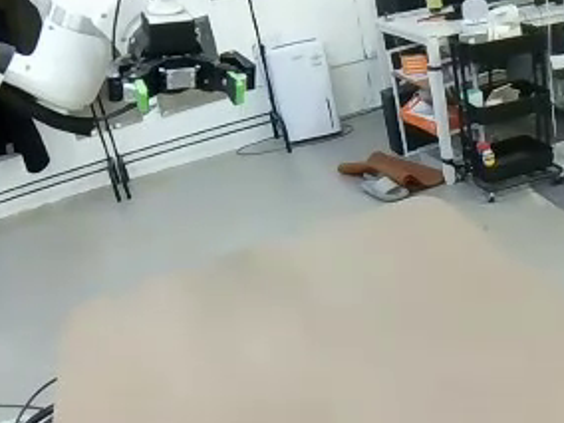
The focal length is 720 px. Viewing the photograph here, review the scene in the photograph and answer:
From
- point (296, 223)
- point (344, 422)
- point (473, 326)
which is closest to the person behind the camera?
point (344, 422)

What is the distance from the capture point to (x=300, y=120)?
4.27m

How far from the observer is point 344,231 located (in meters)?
1.05

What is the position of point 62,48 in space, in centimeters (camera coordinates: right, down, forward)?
(-25.9, -19.4, 79.7)

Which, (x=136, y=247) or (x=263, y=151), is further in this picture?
(x=263, y=151)

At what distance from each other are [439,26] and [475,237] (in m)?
2.40

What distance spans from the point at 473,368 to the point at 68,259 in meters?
3.05

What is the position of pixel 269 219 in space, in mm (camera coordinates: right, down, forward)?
(-62, 37, 3365)

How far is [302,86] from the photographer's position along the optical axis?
4.18 meters

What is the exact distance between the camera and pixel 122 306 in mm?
977

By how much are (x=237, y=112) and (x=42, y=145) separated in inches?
47.28

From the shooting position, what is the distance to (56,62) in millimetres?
805

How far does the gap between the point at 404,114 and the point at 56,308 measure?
1921 millimetres

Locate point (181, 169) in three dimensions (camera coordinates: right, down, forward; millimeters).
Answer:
(-617, -259, 4329)

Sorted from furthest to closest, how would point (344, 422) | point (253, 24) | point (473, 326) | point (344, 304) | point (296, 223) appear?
point (253, 24), point (296, 223), point (344, 304), point (473, 326), point (344, 422)

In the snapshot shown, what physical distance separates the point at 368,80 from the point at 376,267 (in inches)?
147.68

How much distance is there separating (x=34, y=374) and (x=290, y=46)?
2.42 meters

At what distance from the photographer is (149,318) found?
0.93 metres

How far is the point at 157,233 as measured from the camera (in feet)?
11.43

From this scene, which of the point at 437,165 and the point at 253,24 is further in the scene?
the point at 253,24

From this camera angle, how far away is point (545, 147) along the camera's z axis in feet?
10.23

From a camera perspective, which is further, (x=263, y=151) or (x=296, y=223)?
(x=263, y=151)

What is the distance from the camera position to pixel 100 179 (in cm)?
428.4
